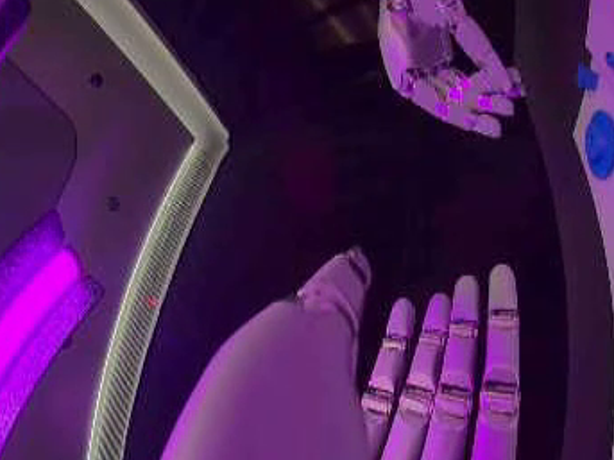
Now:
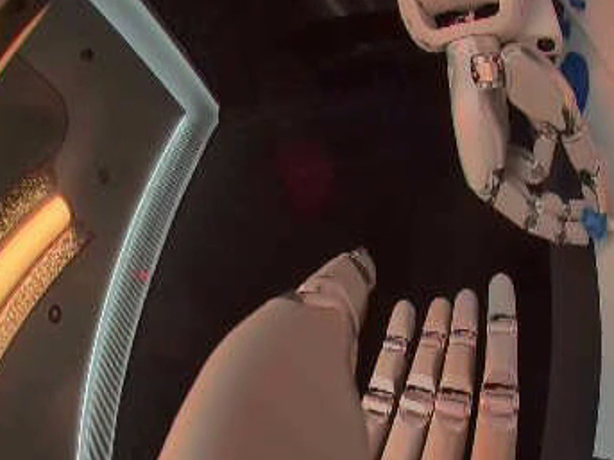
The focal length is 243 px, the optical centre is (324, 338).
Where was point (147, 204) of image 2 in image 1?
[158, 230]
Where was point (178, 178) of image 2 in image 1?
[188, 203]
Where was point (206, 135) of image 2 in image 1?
[217, 160]
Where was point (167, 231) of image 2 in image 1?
[178, 257]
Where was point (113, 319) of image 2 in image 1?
[124, 344]
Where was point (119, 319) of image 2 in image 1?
[129, 344]
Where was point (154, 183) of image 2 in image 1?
[165, 208]
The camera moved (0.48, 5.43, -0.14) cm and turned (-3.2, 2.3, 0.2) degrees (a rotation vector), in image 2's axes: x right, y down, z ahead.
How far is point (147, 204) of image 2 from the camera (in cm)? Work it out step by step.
Match in image 1: (158, 230)
Lens distortion: too large to triangulate
Depth by eye ≈ 117.8 cm
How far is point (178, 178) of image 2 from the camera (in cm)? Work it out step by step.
Match in image 1: (188, 203)
Lens distortion: too large to triangulate
Depth by eye ≈ 128.4 cm
